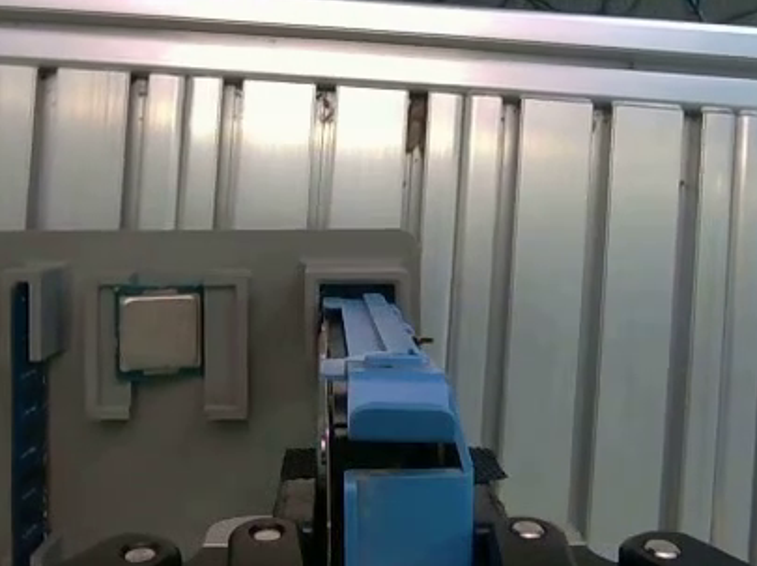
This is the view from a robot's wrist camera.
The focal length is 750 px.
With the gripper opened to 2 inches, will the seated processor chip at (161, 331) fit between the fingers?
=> Yes
